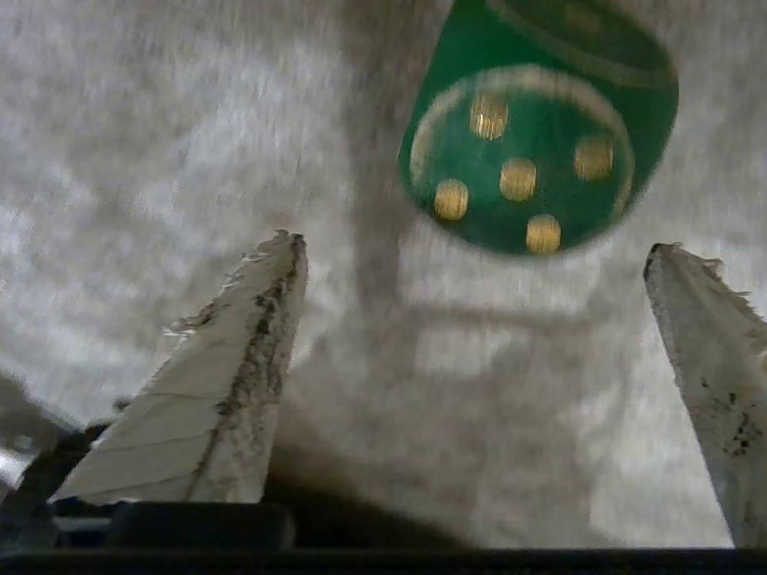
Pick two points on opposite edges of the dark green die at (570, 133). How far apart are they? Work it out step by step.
Physical span ~ 4.9 cm
Edge pixels: (424, 80), (656, 165)
Apparent span = sqrt((656 - 424)**2 + (165 - 80)**2) = 247 px
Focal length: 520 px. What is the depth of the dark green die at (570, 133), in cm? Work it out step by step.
Depth = focal length * physical span / apparent span = 520 * 4.9 / 247 = 10.3 cm
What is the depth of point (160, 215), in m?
0.209
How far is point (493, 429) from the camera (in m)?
0.277
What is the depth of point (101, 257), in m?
0.238
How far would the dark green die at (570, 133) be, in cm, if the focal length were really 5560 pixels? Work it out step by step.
Depth = focal length * physical span / apparent span = 5560 * 4.9 / 247 = 110.3 cm
